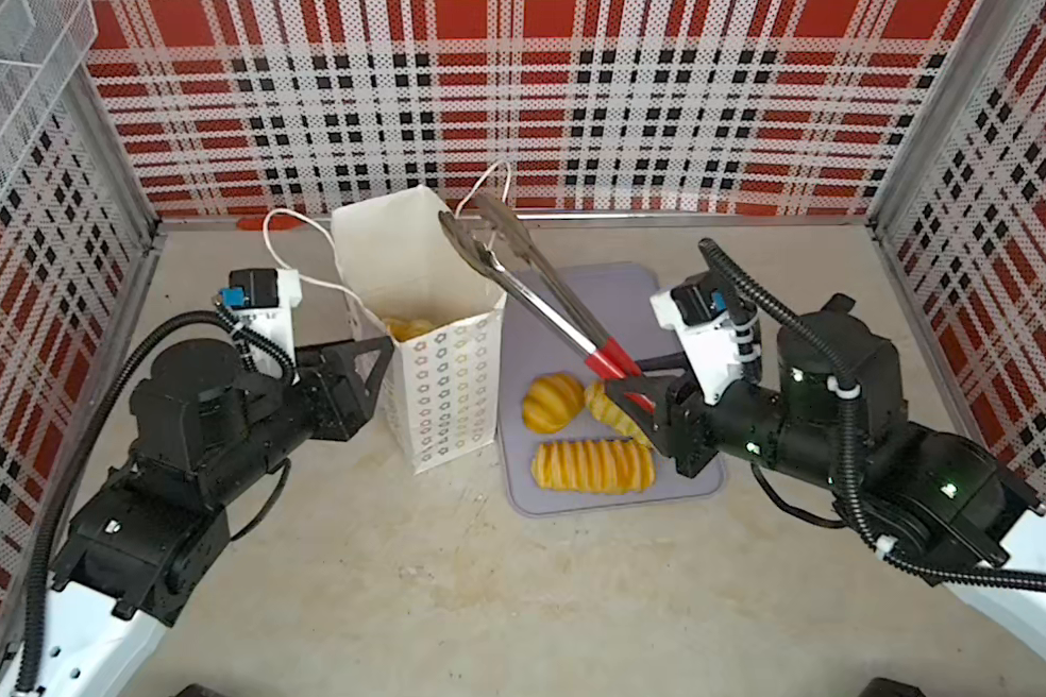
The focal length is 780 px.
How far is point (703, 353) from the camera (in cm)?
57.1
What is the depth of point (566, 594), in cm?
86.9
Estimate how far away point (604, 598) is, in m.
0.864
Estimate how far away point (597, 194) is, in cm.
127.2
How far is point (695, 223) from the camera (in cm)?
128.3
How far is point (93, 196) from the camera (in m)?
1.138
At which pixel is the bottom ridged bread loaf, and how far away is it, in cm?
(566, 466), 91.9 cm
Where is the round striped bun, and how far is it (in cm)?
(552, 400), 98.0 cm
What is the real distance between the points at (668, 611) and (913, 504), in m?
0.459
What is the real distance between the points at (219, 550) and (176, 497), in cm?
4.6
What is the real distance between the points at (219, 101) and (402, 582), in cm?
70.4
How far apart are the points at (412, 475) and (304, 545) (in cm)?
14.9
